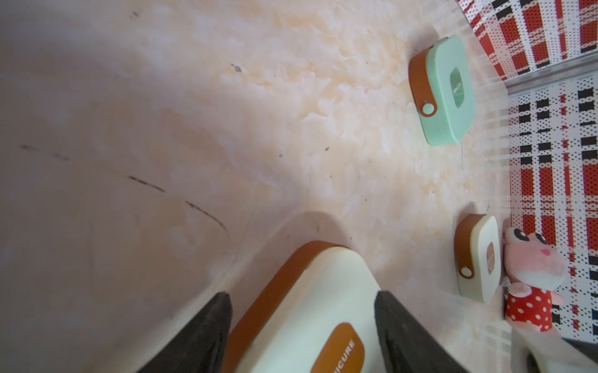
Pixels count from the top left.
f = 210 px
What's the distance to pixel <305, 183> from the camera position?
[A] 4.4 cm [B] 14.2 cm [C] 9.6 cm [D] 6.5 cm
B
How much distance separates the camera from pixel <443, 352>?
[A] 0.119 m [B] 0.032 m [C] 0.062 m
C
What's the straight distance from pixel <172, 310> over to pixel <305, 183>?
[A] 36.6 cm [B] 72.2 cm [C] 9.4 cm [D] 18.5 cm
C
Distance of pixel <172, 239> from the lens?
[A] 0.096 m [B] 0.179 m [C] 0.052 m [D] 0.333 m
A
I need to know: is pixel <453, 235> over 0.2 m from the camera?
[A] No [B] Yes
B
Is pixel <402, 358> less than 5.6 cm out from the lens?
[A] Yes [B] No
B
